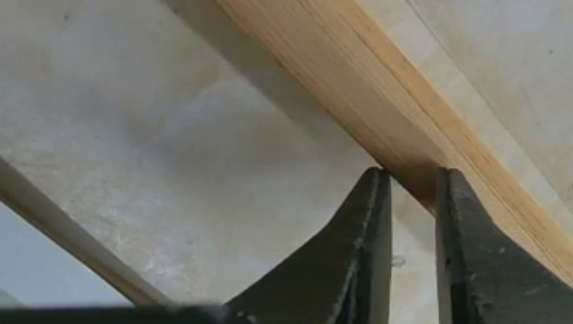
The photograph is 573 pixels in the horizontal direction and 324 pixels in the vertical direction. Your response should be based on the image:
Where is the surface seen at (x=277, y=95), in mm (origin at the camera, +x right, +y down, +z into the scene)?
(-1, -14, 153)

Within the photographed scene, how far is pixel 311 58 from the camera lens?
134mm

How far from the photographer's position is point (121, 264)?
0.162m

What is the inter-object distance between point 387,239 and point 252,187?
45 millimetres

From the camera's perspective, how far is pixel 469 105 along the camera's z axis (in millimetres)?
164

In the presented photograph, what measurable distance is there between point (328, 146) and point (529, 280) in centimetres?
8.0

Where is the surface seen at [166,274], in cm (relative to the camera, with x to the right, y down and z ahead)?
(-2.5, 2.4, 16.5)

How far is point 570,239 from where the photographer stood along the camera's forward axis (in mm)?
189

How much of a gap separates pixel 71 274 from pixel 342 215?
65 mm

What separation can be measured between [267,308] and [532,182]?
0.386 ft

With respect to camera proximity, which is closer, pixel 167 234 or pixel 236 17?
pixel 236 17

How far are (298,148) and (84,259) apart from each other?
5.0 centimetres

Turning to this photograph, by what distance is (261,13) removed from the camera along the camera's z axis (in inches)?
5.15

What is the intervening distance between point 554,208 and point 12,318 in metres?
0.169

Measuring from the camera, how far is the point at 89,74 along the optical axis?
0.470 ft

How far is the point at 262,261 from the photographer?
170 mm

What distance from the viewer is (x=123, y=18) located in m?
0.140

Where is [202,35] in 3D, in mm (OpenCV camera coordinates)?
(-16, -26, 145)

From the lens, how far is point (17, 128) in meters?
0.145
